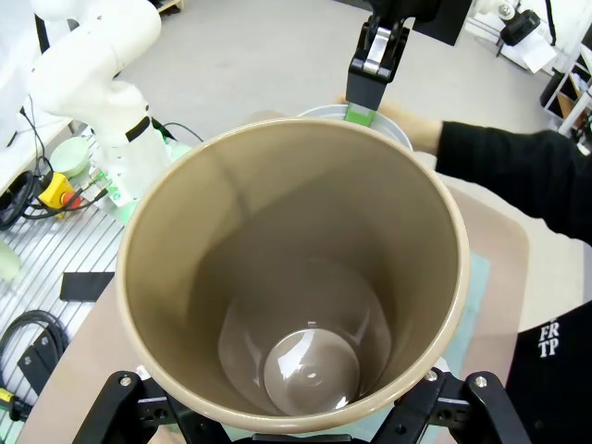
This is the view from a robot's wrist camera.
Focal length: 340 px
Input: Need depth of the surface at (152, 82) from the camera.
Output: Roughly 202 cm from the viewpoint.
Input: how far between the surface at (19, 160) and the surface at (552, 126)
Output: Roughly 330 cm.
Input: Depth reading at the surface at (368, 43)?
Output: Around 22 cm.
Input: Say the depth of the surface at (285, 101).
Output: 196 cm.
